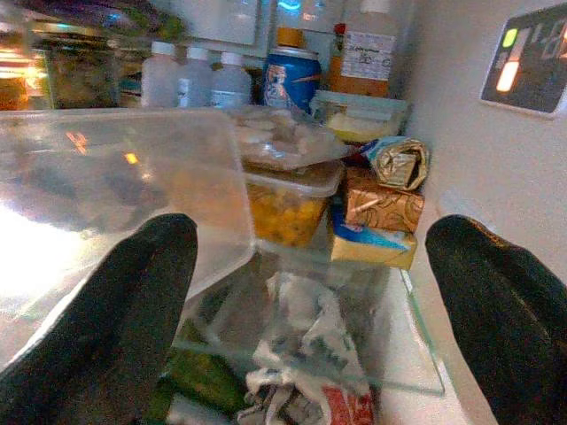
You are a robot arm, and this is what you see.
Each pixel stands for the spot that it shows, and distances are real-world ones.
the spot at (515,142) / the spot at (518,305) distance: 5.6 inches
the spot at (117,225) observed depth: 7.4 inches
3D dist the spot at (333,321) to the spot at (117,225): 8.6 inches
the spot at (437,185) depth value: 10.5 inches
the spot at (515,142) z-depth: 6.9 inches
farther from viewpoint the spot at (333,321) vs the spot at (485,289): the spot at (333,321)
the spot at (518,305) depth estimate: 2.5 inches
